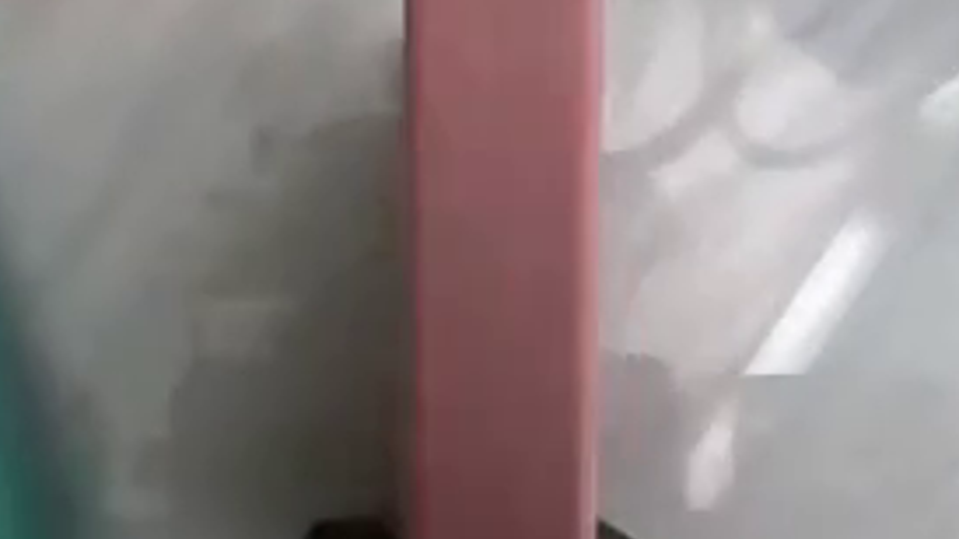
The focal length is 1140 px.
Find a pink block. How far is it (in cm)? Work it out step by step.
Position in the image: (505, 15)
Edges: (411, 446), (593, 446)
Apparent size = 593 − 411 = 182 px
Physical size ≈ 1.3 cm
Depth = focal length × physical size ÷ apparent size = 1140 × 1.3 ÷ 182 = 8.1 cm
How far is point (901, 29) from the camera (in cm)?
10.8
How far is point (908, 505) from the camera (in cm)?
11.3
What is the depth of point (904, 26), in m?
0.108
